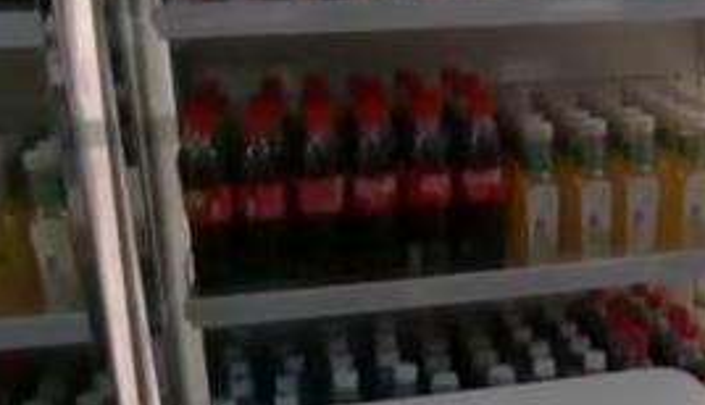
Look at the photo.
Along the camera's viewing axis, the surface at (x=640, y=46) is 148.8 cm out.
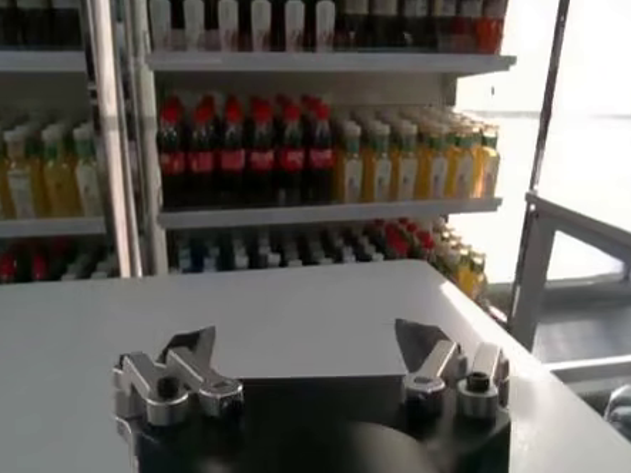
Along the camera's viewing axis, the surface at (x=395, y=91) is 148.5 cm out.
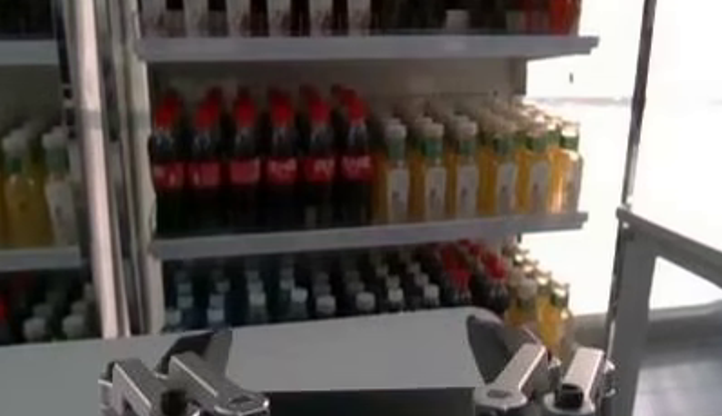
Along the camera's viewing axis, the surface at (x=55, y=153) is 103.4 cm out.
